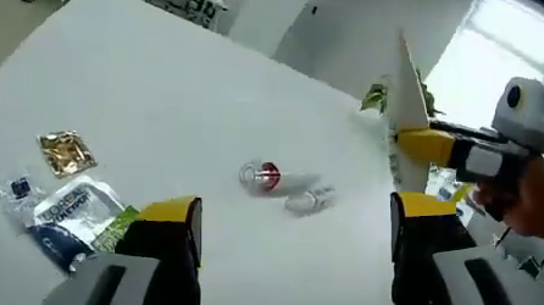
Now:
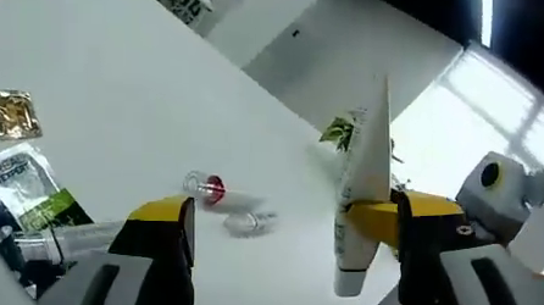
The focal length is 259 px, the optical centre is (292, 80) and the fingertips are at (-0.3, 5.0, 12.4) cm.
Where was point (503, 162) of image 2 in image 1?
[523, 84]
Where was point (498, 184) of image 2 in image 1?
[522, 103]
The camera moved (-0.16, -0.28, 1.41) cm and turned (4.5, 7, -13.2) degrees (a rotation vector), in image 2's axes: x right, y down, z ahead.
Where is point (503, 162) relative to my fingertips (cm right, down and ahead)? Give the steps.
In image 1: (523, 84)
Lens distortion: too large to triangulate
Depth ≈ 16.1 cm
Right of the camera ≈ 18.3 cm
Down from the camera ≈ 7.2 cm
Offset = (right, down, depth) - fingertips = (18.3, 7.2, 16.1) - (-0.3, 5.0, 12.4) = (18.6, 2.2, 3.7) cm
Between the fingers? no
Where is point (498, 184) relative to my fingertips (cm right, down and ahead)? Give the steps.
In image 1: (522, 103)
Lens distortion: too large to triangulate
Depth ≈ 15.2 cm
Right of the camera ≈ 17.2 cm
Down from the camera ≈ 8.7 cm
Offset = (right, down, depth) - fingertips = (17.2, 8.7, 15.2) - (-0.3, 5.0, 12.4) = (17.5, 3.7, 2.8) cm
Between the fingers? no
